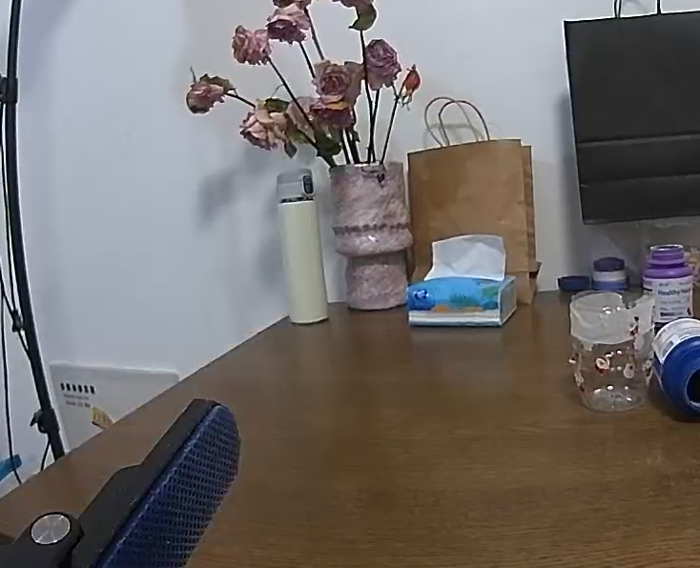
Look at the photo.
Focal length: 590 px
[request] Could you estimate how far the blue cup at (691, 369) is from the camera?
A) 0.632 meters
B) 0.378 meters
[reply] B
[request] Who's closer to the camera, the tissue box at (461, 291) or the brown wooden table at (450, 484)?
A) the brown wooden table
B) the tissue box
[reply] A
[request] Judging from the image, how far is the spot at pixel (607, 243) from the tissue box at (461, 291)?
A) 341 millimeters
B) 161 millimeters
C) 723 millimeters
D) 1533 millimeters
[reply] A
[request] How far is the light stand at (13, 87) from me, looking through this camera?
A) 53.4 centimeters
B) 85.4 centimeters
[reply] B
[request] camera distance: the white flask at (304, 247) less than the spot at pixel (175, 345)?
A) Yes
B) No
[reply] A
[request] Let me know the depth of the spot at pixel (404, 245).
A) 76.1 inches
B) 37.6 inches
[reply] B
